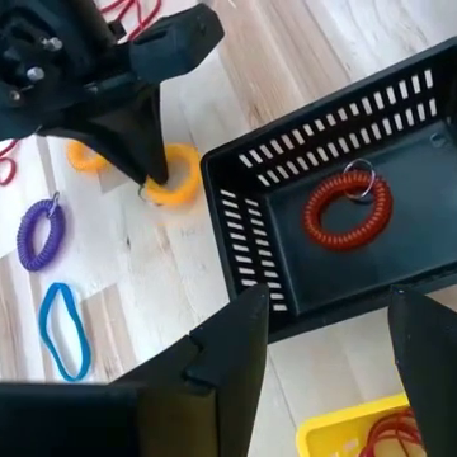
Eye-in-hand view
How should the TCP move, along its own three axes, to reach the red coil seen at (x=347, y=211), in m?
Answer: 0.024 meters right; 0.022 meters down; 0.147 meters forward
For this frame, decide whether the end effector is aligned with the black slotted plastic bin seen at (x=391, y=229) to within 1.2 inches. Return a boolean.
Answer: False
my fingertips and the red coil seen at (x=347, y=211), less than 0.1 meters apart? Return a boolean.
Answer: False
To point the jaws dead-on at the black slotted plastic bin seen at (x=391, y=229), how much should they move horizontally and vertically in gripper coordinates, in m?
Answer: 0.049 meters right; 0.029 meters down
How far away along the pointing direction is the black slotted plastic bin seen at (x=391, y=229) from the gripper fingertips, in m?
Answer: 0.132 meters
